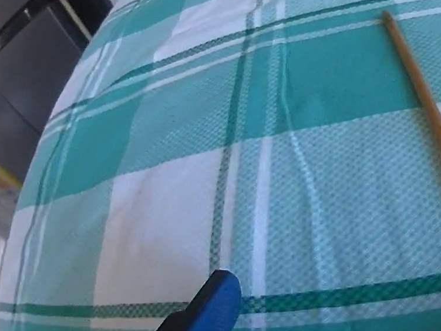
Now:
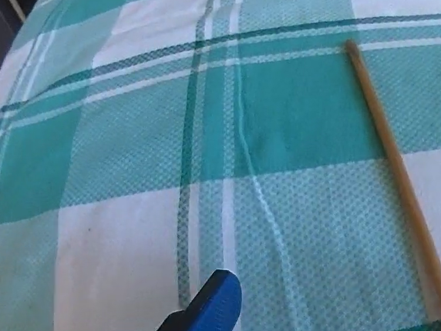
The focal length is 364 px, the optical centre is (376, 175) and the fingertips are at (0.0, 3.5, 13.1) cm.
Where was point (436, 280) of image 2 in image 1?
out of view
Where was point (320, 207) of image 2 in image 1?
[354, 155]
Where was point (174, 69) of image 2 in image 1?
[226, 54]
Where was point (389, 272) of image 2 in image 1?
[421, 214]
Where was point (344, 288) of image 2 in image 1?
[373, 231]
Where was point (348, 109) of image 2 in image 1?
[384, 69]
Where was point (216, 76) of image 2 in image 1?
[263, 54]
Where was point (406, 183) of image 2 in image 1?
out of view
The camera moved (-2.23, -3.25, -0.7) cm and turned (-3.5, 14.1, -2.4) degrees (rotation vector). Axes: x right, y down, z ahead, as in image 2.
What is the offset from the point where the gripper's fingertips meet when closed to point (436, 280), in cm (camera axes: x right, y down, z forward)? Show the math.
Match in image 1: out of view, so can't triangulate
Depth ≈ 14.2 cm
Right of the camera ≈ 2.4 cm
Down from the camera ≈ 4.3 cm
Offset = (right, down, depth) - fingertips = (2.4, 4.3, 14.2) - (0.0, 3.5, 13.1) = (2.4, 0.8, 1.1) cm
Is that point where the fingertips would close? maybe
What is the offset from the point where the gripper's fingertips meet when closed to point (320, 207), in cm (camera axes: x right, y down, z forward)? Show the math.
Match in image 1: (354, 155)
Lens distortion: small
Without the rotation = (354, 155) rotated by (3.5, -14.1, 2.4) degrees = (262, 128)
Parallax in y = 128 - 207 = -79 px
Pixels from centre = 128 - 175 = -47 px
Depth = (focal length × move down - pixels from centre × move ahead) / parallax = (364 × (-3.25) - (-47) × (-0.7)) / (-79) = (-1183 - 32.9) / (-79) = -1215.9 / (-79) = 15.4 cm
Right of the camera = (x - centre x) × depth / focal length = (320 - 376) × 15.4 / 364 = -2.4 cm
Down from the camera = (y - centre y) × depth / focal length = (207 - 175) × 15.4 / 364 = 1.4 cm
Offset = (right, down, depth) - fingertips = (-2.4, 1.4, 15.4) - (0.0, 3.5, 13.1) = (-2.4, -2.1, 2.3) cm
Is that point where the fingertips would close? no
